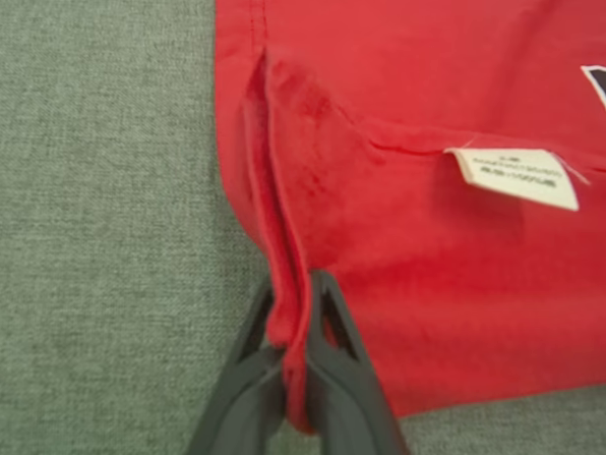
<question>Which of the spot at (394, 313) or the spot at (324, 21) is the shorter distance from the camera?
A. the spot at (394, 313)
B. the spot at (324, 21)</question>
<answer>A.</answer>
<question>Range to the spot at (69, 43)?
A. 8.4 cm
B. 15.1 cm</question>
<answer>B.</answer>
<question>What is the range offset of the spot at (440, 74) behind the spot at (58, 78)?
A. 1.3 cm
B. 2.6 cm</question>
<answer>B.</answer>
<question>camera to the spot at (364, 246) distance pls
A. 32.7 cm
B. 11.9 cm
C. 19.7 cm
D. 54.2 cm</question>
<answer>B.</answer>
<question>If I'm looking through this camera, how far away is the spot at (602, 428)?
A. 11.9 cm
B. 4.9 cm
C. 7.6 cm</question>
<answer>A.</answer>
